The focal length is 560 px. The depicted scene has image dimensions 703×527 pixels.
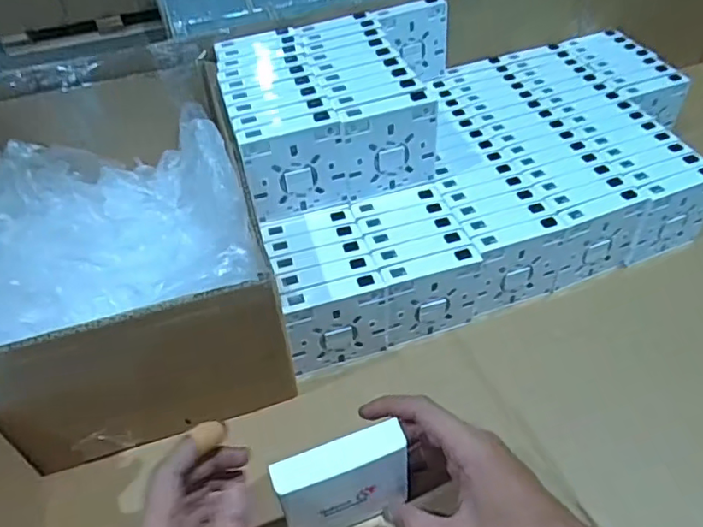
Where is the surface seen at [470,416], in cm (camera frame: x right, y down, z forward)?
(9.7, 12.5, 45.6)

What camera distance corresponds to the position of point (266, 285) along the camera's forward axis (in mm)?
369

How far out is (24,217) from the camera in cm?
51.8

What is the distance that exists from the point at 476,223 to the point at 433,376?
0.139 metres

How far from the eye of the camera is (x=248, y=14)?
228.4cm

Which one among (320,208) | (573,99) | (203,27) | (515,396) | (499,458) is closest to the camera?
(499,458)

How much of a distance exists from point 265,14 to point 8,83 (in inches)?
77.32

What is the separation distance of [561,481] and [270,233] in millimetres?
307

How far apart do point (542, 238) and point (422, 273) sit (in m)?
0.115

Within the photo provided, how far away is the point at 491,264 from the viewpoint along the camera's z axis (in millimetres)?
490

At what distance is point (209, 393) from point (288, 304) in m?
0.095

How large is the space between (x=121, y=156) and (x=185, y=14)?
1.966m

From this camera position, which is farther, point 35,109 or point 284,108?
point 35,109

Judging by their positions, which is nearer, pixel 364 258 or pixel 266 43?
pixel 364 258

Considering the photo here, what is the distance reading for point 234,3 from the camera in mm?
2334

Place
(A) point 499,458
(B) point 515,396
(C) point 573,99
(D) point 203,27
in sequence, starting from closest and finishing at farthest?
(A) point 499,458
(B) point 515,396
(C) point 573,99
(D) point 203,27

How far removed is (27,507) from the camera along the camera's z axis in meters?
0.412

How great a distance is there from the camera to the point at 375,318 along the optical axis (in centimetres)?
47.1

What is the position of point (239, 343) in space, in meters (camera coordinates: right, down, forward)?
(-0.082, 0.058, 0.408)

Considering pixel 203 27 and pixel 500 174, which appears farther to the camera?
pixel 203 27

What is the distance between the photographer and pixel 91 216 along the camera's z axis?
0.557 meters

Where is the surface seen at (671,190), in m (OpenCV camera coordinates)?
(0.292, -0.067, 0.510)

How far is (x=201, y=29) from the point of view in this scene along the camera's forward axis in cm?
216.9
